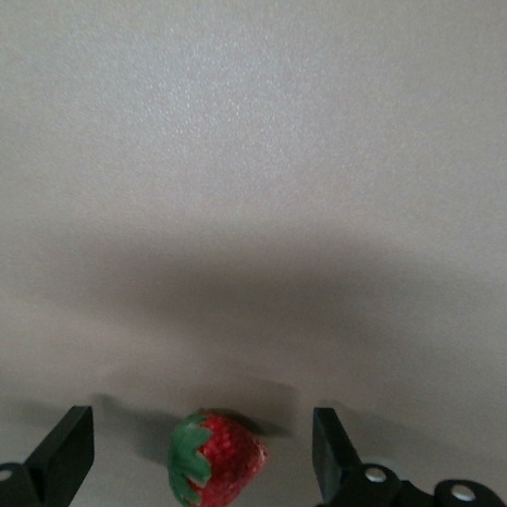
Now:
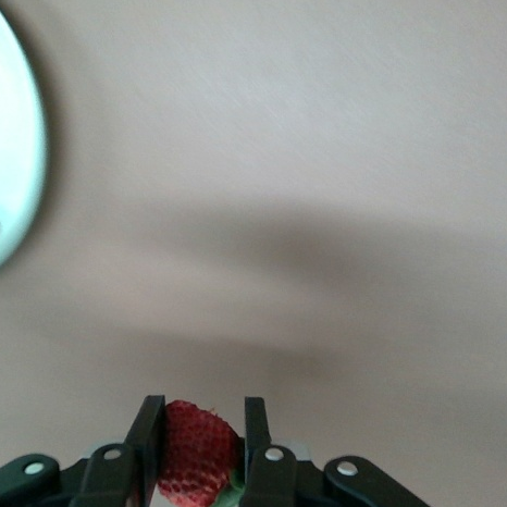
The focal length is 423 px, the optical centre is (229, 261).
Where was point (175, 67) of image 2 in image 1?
out of view
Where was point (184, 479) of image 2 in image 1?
moved
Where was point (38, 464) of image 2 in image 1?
on the gripper
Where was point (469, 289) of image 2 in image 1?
[162, 82]
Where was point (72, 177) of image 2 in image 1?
out of view
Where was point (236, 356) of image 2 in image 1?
out of view
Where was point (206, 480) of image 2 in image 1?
moved
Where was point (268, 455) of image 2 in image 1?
on the gripper
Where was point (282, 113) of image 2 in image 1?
out of view
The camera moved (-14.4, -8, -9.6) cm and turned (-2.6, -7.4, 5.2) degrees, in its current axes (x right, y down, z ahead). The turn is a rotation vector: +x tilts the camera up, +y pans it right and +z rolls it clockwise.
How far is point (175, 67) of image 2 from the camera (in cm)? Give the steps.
Same point in image 1: out of view, so can't triangulate
Depth ~ 23.1 cm
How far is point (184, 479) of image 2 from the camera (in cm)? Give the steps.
Same point in image 1: it moved, so can't triangulate
Depth ~ 13.6 cm
